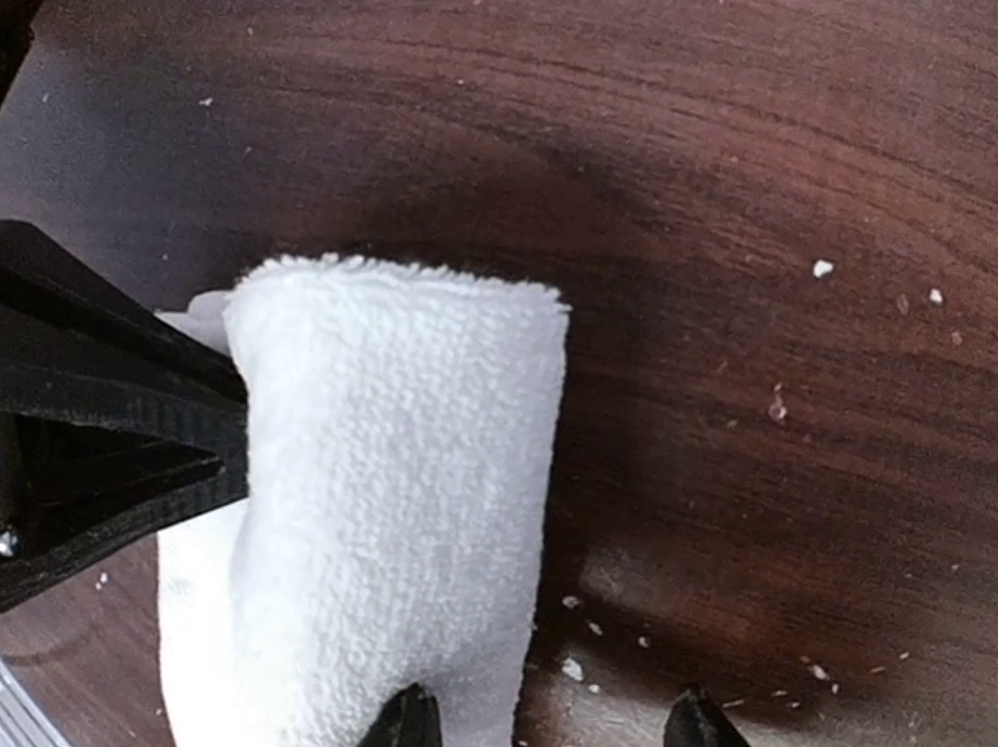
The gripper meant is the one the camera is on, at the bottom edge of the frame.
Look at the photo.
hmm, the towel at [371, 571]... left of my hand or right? left
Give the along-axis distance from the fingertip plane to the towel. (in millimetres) 6 millimeters
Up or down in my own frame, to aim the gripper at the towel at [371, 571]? up
